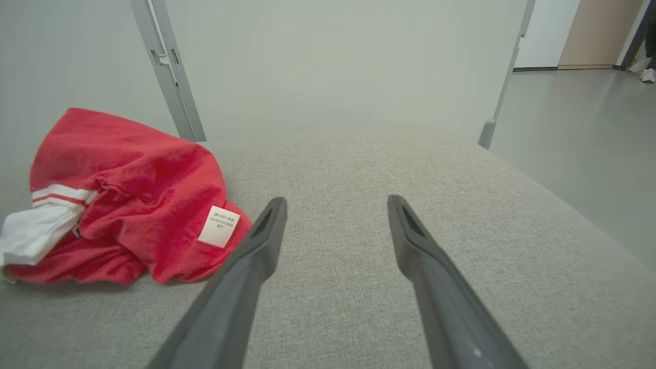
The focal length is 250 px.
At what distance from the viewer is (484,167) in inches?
14.11

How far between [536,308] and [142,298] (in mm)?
310

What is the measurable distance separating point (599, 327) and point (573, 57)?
15.100 ft

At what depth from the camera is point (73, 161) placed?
208 mm

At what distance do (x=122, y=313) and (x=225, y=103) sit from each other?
64.0 cm

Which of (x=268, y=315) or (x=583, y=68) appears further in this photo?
(x=583, y=68)

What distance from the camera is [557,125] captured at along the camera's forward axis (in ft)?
6.647

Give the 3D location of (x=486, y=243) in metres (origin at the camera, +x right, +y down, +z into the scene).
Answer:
(0.153, 0.058, 0.241)

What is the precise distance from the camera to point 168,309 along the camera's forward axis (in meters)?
0.192

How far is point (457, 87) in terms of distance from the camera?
791mm

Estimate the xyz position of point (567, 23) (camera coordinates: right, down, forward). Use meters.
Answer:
(3.008, -1.997, 3.002)

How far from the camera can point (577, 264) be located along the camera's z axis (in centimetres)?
22.0

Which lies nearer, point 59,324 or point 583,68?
point 59,324

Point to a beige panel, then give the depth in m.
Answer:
(594, 34), 2.940 m

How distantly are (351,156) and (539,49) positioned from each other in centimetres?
424.7

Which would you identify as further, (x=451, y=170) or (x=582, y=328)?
(x=451, y=170)

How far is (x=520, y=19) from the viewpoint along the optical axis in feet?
2.315

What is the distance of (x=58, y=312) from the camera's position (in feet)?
0.622
